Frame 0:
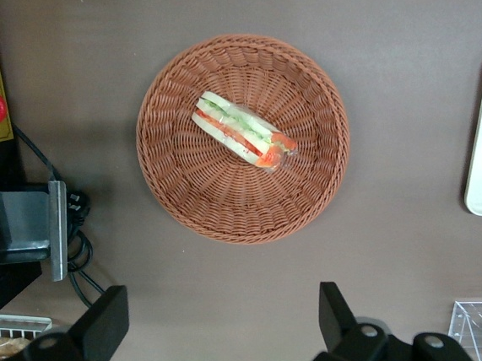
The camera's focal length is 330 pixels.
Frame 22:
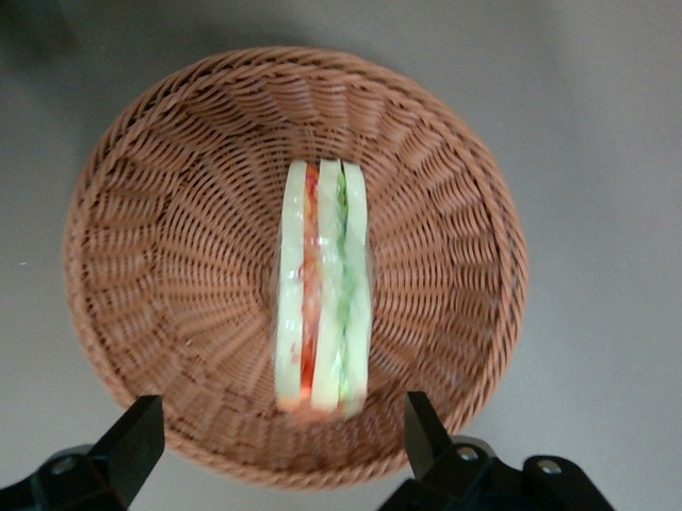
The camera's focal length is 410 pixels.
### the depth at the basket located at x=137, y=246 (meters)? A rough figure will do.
0.29

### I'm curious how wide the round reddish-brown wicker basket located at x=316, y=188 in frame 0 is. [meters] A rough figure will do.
0.30

